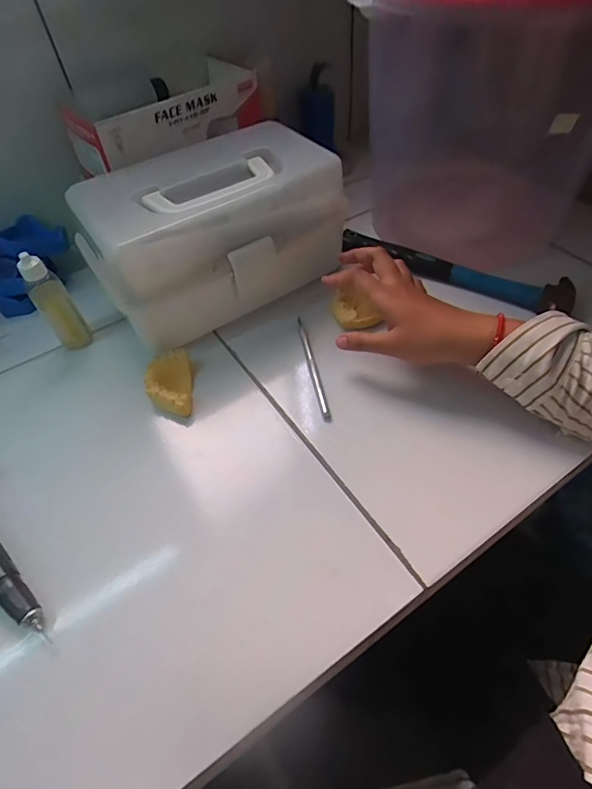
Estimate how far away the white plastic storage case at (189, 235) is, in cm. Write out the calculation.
Opposite edges: (79, 251), (341, 163)
Actual size ≈ 29.5 cm
Apparent size = √((341 - 79)² + (251 - 163)²) = 276 px
Focal length ≈ 440 px
Depth = focal length · actual size / apparent size = 440 · 29.5 / 276 = 47.0 cm
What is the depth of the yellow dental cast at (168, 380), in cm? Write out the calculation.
Opposite edges: (177, 349), (177, 418)
Actual size ≈ 6.5 cm
Apparent size = 418 - 349 = 69 px
Depth = focal length · actual size / apparent size = 440 · 6.5 / 69 = 41.4 cm
